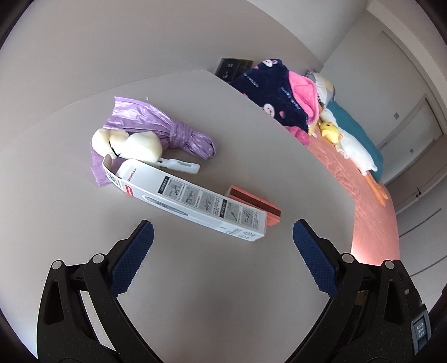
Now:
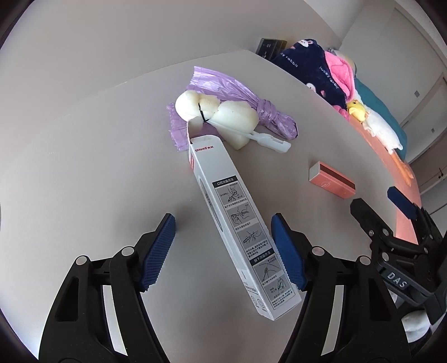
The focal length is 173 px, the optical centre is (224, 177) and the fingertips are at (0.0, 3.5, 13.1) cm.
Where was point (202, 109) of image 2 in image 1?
[112, 146]
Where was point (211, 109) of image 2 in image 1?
[120, 144]
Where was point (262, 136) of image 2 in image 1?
[170, 162]
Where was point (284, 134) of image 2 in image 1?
[199, 154]
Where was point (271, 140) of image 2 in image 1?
[179, 164]
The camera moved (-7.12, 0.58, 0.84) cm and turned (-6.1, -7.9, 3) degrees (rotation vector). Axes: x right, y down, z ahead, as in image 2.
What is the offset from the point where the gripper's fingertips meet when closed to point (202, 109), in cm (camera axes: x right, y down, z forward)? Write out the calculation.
In image 1: (112, 146)
Lens distortion: too large to triangulate
Estimated depth ≈ 13.5 cm
Right of the camera ≈ -1.8 cm
Down from the camera ≈ -5.7 cm
From the fingertips = (right, down, depth) - fingertips = (-1.8, -5.7, 13.5) - (0.0, 3.5, 13.1) = (-1.8, -9.2, 0.4) cm
Would closing now pinch that exact spot? no
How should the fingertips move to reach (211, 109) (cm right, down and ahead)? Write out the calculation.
In image 1: (120, 144)
Lens distortion: too large to triangulate
Estimated depth ≈ 13.6 cm
Right of the camera ≈ -1.1 cm
Down from the camera ≈ -5.7 cm
From the fingertips = (right, down, depth) - fingertips = (-1.1, -5.7, 13.6) - (0.0, 3.5, 13.1) = (-1.1, -9.2, 0.5) cm
Would closing now pinch that exact spot? no
